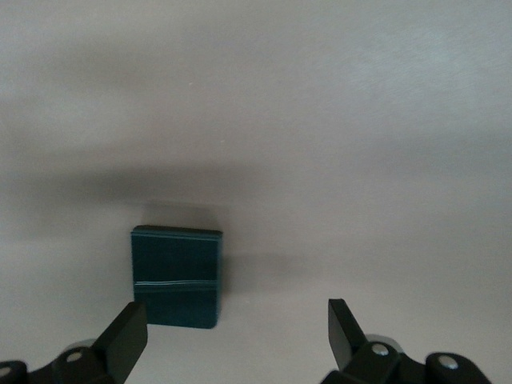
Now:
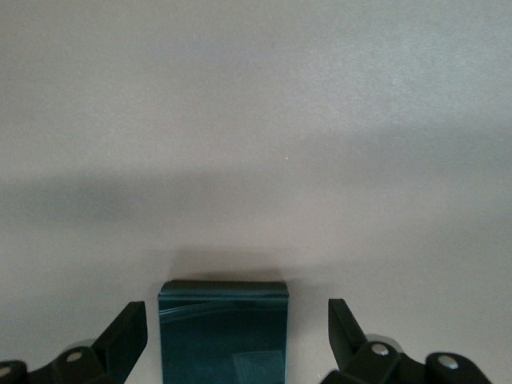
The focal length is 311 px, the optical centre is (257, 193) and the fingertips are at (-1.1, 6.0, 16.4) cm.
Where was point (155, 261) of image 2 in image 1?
[131, 210]
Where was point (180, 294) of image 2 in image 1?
[147, 232]
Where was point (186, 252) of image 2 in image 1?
[153, 205]
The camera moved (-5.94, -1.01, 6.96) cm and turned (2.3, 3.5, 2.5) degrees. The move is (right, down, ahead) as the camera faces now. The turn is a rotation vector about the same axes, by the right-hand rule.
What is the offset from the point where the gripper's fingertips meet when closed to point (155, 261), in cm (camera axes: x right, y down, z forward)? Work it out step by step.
Same point in image 1: (131, 210)
Lens distortion: small
Without the rotation = (131, 210) rotated by (-2.3, -3.5, -2.5) degrees = (109, 229)
Shift in x = 109 - 155 = -46 px
Pixels from centre = 109 - 257 = -148 px
Depth = (focal length * move right - pixels from centre * move ahead) / shift = (311 * (-5.94) - (-148) * 6.96) / (-46) = (-1847.34 - (-1030.08)) / (-46) = -817.26 / (-46) = 17.8 cm
Right of the camera = (x - centre x) * depth / focal length = (155 - 257) * 17.8 / 311 = -5.8 cm
Down from the camera = (y - centre y) * depth / focal length = (261 - 193) * 17.8 / 311 = 3.9 cm
Offset = (right, down, depth) - fingertips = (-5.8, 3.9, 17.8) - (-1.1, 6.0, 16.4) = (-4.7, -2.1, 1.4) cm
If I closed now, would that point be between the fingertips? no
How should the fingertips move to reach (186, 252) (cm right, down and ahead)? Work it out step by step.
Same point in image 1: (153, 205)
Lens distortion: small
Without the rotation = (153, 205) rotated by (-2.3, -3.5, -2.5) degrees = (132, 223)
Shift in x = 132 - 186 = -54 px
Pixels from centre = 132 - 257 = -125 px
Depth = (focal length * move right - pixels from centre * move ahead) / shift = (311 * (-5.94) - (-125) * 6.96) / (-54) = (-1847.34 - (-870)) / (-54) = -977.34 / (-54) = 18.1 cm
Right of the camera = (x - centre x) * depth / focal length = (186 - 257) * 18.1 / 311 = -4.1 cm
Down from the camera = (y - centre y) * depth / focal length = (252 - 193) * 18.1 / 311 = 3.4 cm
Offset = (right, down, depth) - fingertips = (-4.1, 3.4, 18.1) - (-1.1, 6.0, 16.4) = (-3.0, -2.6, 1.7) cm
If I closed now, would that point be between the fingertips? no
